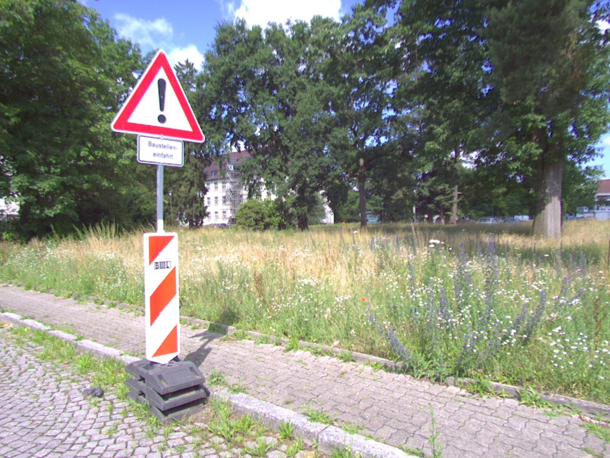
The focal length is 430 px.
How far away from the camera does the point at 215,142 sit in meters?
50.8

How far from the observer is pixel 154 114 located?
12.0 feet

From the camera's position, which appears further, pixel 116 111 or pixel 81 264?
pixel 81 264

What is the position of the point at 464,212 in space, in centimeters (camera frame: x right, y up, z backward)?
(2519, 257, -6929)

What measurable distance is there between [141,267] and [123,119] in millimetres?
6351

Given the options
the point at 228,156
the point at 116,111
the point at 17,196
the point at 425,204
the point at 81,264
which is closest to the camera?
the point at 116,111

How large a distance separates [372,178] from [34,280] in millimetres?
33490

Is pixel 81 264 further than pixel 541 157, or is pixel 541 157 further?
pixel 541 157

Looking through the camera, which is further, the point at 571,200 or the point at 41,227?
the point at 571,200

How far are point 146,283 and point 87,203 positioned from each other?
820 inches

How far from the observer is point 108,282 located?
8447 millimetres

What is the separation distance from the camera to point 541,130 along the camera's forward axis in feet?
76.8

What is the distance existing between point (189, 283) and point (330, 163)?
30.0 meters

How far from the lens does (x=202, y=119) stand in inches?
158

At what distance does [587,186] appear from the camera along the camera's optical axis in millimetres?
23157

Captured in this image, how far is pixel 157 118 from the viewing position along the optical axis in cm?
367

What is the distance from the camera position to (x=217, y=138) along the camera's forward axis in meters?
50.7

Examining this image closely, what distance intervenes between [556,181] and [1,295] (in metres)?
24.2

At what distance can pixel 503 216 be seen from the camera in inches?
3081

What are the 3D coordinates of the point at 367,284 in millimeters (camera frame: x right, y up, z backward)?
(1029, -886, -7205)

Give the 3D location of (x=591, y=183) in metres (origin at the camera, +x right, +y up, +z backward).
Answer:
(14.82, 2.30, -22.85)

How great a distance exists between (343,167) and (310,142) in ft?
20.0

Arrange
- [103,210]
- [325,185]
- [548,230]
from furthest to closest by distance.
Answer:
1. [325,185]
2. [103,210]
3. [548,230]
